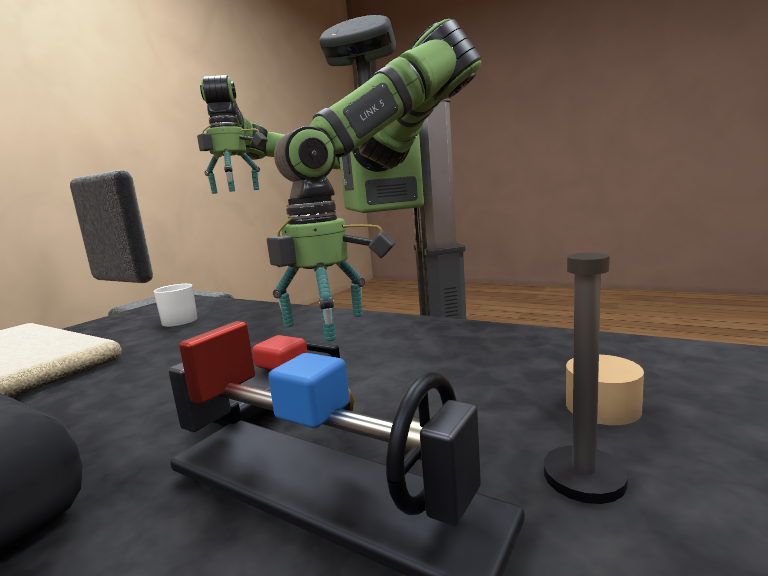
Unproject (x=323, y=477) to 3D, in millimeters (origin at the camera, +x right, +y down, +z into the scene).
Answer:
(-55, 173, 402)

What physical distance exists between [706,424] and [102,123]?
317.5 centimetres

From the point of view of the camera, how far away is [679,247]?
351.6cm

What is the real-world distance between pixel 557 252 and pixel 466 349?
3.614m

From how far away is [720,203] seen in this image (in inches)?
130.43

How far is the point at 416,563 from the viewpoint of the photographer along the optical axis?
0.994ft

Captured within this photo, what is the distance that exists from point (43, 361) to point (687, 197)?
13.258 ft

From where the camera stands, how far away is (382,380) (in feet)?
2.112

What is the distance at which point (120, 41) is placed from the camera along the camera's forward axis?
2700 mm

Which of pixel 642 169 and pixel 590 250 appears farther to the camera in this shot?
pixel 590 250

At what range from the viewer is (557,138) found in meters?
3.791

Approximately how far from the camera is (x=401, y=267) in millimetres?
4938

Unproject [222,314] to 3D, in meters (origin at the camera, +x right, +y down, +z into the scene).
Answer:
(-0.401, 0.066, 1.095)

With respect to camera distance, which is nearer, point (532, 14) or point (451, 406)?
point (451, 406)

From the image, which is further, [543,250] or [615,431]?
[543,250]

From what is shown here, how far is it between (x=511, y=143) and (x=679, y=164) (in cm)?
132.2

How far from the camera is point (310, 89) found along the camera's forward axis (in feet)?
13.574

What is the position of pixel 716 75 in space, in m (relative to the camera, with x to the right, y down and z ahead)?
(2.377, -1.519, 3.152)

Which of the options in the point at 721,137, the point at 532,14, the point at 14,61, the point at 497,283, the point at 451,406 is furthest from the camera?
the point at 497,283

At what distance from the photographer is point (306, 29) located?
4.055 m

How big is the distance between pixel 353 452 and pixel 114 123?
2.987 metres

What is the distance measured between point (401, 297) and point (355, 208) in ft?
10.214

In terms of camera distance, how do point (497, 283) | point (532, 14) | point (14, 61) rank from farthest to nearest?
point (497, 283), point (532, 14), point (14, 61)
